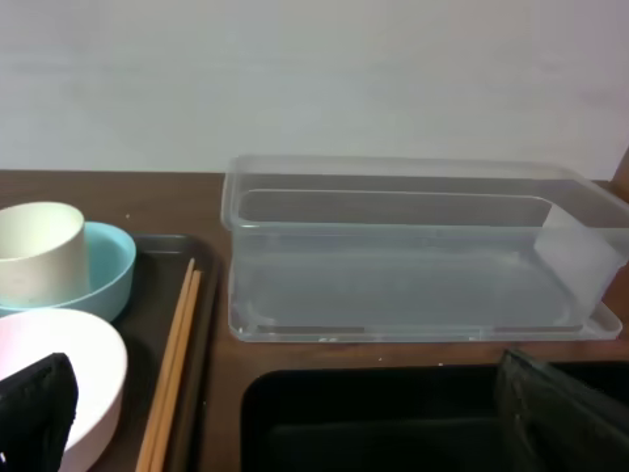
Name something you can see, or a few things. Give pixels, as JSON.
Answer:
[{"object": "clear bin", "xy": [412, 249]}]

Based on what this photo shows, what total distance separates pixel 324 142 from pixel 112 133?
0.295 metres

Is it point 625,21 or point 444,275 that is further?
point 625,21

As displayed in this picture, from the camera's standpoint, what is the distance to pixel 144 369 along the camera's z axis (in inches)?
11.67

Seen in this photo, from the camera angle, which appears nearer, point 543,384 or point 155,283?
point 543,384

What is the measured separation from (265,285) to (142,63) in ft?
1.199

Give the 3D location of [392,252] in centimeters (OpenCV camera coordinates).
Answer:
(5.9, 1.2, 33.4)

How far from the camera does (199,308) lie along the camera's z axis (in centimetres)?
35.4

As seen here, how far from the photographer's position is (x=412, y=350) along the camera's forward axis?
33.9cm

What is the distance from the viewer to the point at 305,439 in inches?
10.40

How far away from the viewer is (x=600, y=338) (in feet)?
1.211

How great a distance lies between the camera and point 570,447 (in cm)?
7.1

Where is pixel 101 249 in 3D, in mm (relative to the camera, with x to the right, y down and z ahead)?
(-191, 12, 365)

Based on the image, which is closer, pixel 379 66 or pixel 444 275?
pixel 444 275

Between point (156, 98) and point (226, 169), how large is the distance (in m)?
0.133

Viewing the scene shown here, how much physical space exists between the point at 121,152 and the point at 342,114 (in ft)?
1.031

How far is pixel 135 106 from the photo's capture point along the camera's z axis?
549mm

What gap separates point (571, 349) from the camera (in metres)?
0.357
